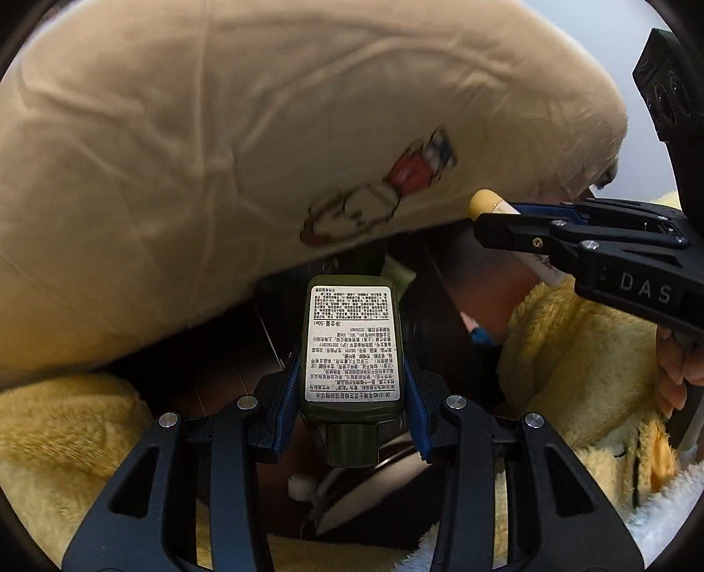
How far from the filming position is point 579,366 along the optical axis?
0.172m

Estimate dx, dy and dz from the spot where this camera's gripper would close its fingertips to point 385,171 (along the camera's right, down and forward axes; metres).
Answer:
(0.020, -0.102, 0.022)

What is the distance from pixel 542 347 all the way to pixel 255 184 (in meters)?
0.313

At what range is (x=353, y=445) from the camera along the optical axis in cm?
9.0

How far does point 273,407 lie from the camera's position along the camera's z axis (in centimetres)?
7.7

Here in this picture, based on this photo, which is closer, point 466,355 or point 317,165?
point 317,165

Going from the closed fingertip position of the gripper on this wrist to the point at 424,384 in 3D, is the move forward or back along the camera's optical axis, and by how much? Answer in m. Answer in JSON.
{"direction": "back", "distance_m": 0.043}

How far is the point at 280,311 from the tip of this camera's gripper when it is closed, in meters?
0.132

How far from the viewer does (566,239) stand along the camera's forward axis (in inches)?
3.06

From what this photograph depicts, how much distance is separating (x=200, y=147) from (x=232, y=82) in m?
0.028

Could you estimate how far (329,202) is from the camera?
6.25 inches

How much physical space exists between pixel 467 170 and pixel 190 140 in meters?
0.192

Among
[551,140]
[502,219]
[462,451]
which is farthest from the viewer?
[551,140]

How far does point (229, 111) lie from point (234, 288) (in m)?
0.152

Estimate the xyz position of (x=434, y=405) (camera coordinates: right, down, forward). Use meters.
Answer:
(0.026, 0.039, 0.077)

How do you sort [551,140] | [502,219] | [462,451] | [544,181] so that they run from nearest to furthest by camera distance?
1. [462,451]
2. [502,219]
3. [551,140]
4. [544,181]

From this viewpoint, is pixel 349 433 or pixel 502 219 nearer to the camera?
pixel 349 433

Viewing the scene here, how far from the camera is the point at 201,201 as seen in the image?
0.103 meters

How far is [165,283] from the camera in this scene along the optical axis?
0.445 ft

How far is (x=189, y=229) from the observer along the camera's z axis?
11.3 centimetres

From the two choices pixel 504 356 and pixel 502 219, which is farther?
pixel 504 356

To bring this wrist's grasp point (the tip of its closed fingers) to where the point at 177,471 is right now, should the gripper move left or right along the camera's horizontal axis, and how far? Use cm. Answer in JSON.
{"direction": "left", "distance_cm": 4.5}

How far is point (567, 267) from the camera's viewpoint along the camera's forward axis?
7.9 cm

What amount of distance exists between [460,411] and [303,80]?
0.411ft

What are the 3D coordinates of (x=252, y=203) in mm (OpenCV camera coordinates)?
(-49, -39, 123)

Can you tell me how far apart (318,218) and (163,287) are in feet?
0.362

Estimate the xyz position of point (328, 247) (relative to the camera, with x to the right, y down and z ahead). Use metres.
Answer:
(-0.019, -0.029, 0.221)
